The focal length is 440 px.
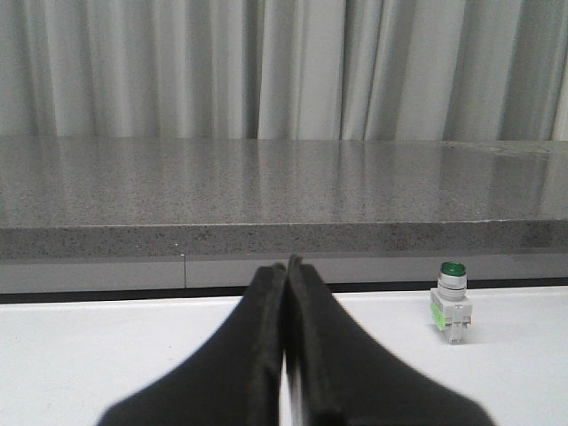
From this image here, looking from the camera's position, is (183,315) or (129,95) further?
(129,95)

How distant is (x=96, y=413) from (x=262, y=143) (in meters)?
0.73

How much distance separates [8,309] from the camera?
19.03 inches

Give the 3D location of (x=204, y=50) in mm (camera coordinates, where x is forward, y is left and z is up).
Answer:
(1013, 184, 334)

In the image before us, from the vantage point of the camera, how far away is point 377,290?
1.800 ft

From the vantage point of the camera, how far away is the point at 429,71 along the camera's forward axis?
109.7 cm

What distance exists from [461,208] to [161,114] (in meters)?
0.74

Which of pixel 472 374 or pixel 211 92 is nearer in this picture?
pixel 472 374

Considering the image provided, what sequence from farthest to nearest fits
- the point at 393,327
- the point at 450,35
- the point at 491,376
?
the point at 450,35 > the point at 393,327 > the point at 491,376

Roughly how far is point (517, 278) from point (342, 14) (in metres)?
0.70

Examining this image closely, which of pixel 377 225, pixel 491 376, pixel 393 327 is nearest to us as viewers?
pixel 491 376

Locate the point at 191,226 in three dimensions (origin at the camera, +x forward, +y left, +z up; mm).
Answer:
(496, 106, -36)

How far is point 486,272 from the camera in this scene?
55.4 centimetres

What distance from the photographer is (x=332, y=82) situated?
104.5 cm

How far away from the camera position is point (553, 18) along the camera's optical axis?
1.09 metres

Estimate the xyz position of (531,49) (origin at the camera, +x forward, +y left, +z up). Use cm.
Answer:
(111.7, -62.3, 36.8)

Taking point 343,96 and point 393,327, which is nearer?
point 393,327

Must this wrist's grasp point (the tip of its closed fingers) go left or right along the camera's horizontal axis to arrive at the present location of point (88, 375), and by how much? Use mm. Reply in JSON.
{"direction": "left", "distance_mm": 172}

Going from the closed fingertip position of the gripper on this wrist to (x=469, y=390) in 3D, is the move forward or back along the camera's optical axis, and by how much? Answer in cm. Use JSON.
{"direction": "forward", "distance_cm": 27.4}

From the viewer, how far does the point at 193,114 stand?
1.04m

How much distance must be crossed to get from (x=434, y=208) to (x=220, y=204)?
28.1 cm

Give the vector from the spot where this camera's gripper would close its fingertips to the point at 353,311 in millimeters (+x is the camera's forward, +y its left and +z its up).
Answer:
(386, -79, -101)

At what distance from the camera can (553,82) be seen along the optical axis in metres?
1.13

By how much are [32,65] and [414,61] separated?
35.29 inches

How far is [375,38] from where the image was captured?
1037 millimetres

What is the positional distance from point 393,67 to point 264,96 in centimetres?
32.5

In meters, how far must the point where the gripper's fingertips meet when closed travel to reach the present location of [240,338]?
0.04
